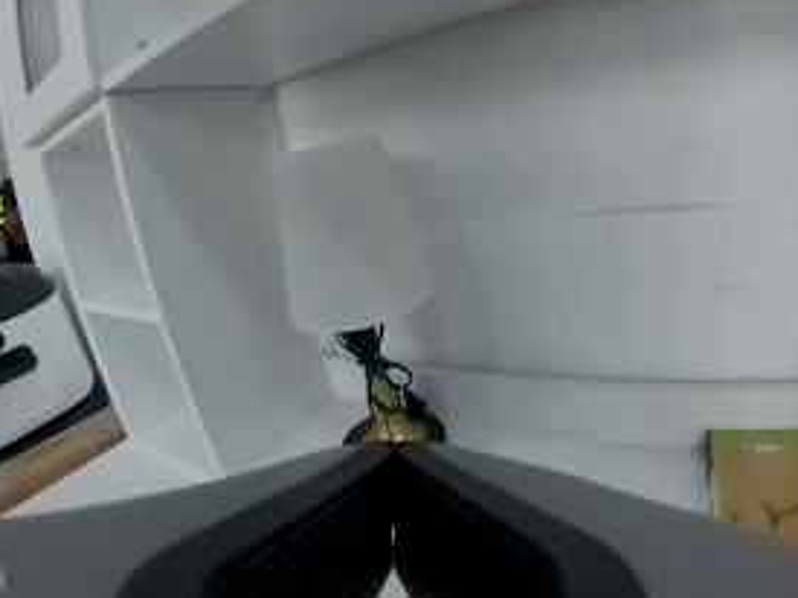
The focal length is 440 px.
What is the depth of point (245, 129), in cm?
55.0
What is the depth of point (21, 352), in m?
0.898
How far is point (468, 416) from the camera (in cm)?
55.4
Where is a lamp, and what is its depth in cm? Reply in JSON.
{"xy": [355, 262], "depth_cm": 39.2}
